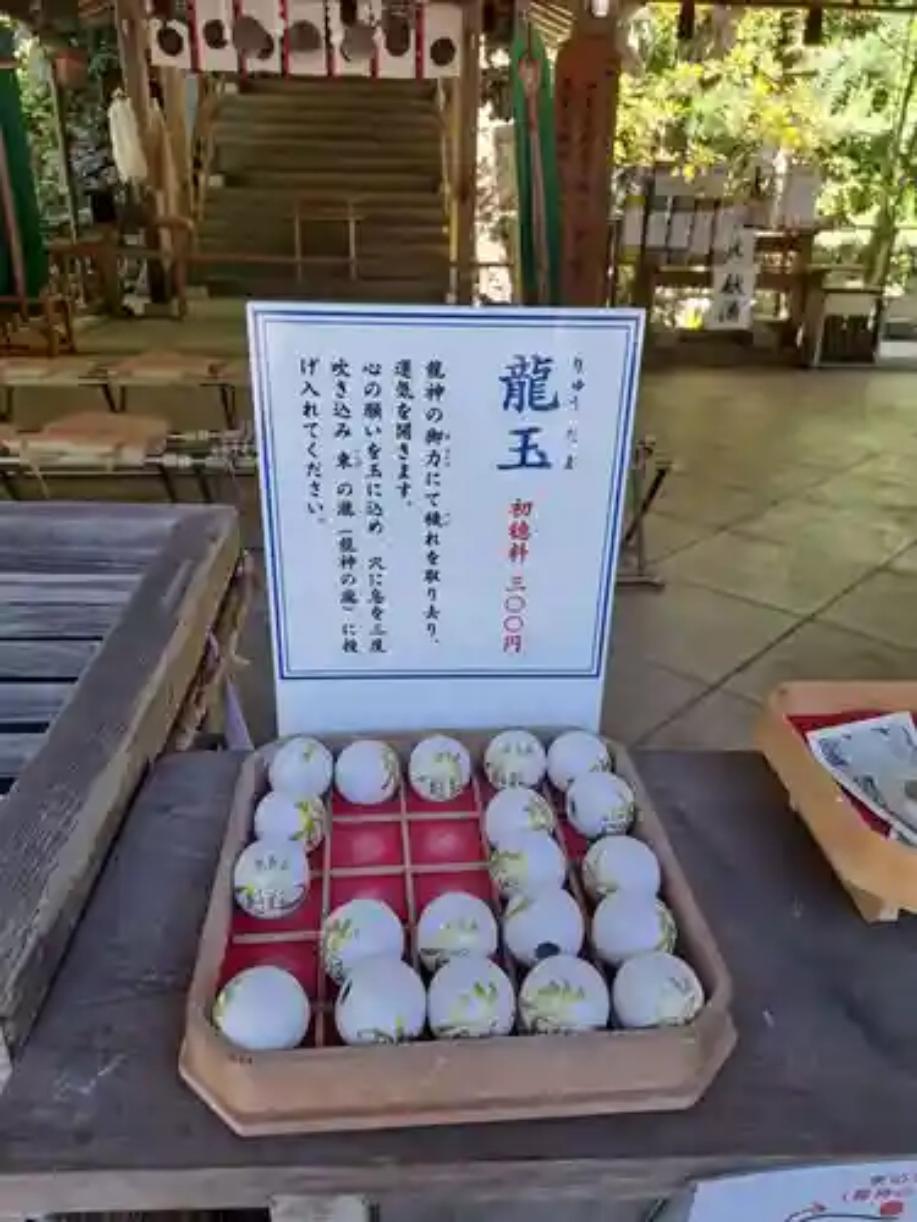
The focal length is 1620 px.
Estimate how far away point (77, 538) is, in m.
1.48
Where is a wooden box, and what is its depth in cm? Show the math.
Location: (431, 1064)
Endpoints: (196, 971), (729, 1025)
Size in the image = √((729 - 196)² + (1025 - 971)²) = 536 px
Actual size ≈ 30.6 cm
Distance = focal length · actual size / size in the image = 1620 · 30.6 / 536 = 92.5 cm
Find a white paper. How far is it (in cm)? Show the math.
Location: (441, 509)
Endpoints: (426, 724), (456, 309)
Size in the image = √((456 - 426)² + (724 - 309)²) = 416 px
Actual size ≈ 30.8 cm
Distance = focal length · actual size / size in the image = 1620 · 30.8 / 416 = 119.9 cm
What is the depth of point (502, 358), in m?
1.16
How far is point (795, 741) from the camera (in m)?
1.14
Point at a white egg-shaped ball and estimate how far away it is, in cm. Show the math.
Location: (262, 1010)
Endpoints: (213, 1008), (309, 1013)
Size in the image = √((309 - 213)² + (1013 - 1008)²) = 96 px
Actual size ≈ 5.5 cm
Distance = focal length · actual size / size in the image = 1620 · 5.5 / 96 = 92.8 cm
